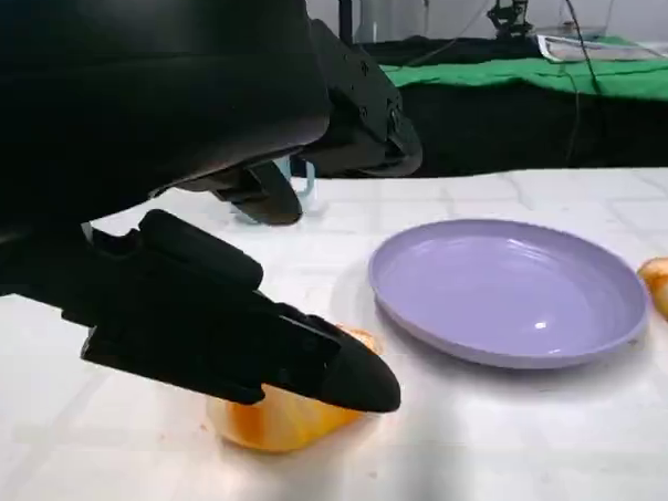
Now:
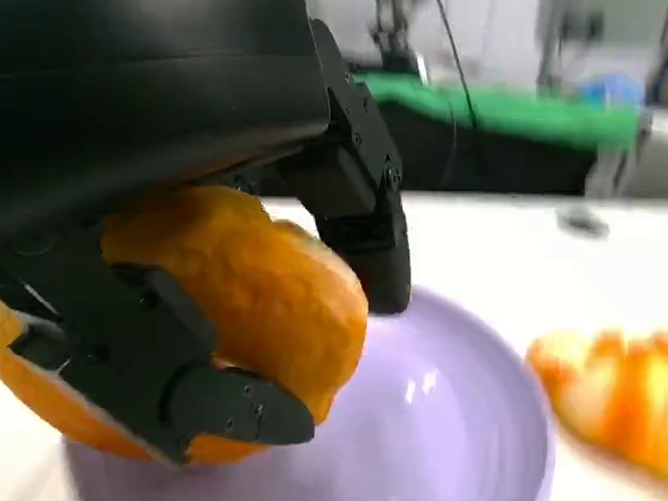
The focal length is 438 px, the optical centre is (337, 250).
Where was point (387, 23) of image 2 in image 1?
[507, 4]
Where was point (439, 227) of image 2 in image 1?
[566, 191]
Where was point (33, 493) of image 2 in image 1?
[352, 325]
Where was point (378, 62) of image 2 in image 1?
[497, 42]
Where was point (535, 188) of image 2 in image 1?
[663, 155]
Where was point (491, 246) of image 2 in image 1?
[613, 204]
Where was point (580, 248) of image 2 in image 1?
out of view
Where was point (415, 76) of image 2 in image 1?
[536, 54]
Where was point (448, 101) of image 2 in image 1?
[571, 78]
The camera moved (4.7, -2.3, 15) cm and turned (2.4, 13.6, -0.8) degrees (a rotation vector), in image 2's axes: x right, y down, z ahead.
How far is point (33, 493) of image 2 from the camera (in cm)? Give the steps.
Same point in image 1: (352, 325)
Lens distortion: small
With the camera's turn undone = (352, 325) rotated by (-2.4, -13.6, 0.8) degrees = (245, 345)
Shift in x = 245 − 33 = 212 px
Pixels from centre = 245 − 337 = -92 px
Depth = (focal length × move right − pixels from centre × move ahead) / shift = (438 × 4.7 − (-92) × 15) / 212 = (2058.6 − (-1380)) / 212 = 3438.6 / 212 = 16.2 cm
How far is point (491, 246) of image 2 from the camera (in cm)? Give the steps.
Same point in image 1: (613, 204)
Lens distortion: small
With the camera's turn undone = (613, 204) rotated by (-2.4, -13.6, 0.8) degrees = (484, 229)
Shift in y = 229 − 246 = -17 px
Pixels from centre = 229 − 250 = -21 px
Depth = (focal length × move down − pixels from centre × move ahead) / shift = (438 × (-2.3) − (-21) × 15) / (-17) = (-1007.4 − (-315)) / (-17) = -692.4 / (-17) = 40.7 cm
